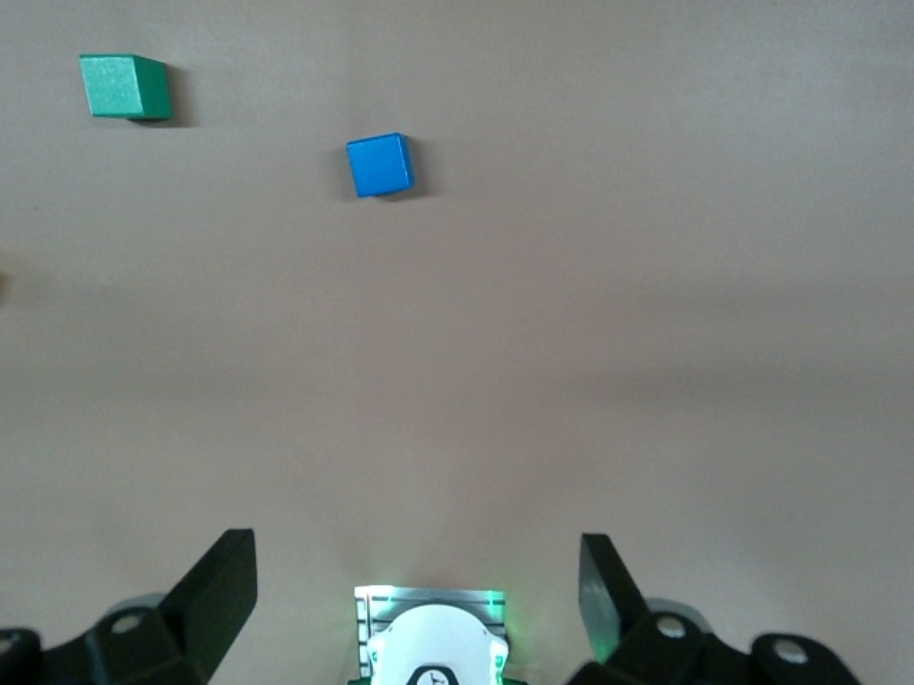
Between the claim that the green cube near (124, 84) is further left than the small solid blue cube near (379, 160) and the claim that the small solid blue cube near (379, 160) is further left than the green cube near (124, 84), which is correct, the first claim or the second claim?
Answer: the first claim
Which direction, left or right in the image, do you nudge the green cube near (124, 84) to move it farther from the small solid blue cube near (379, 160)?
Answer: left
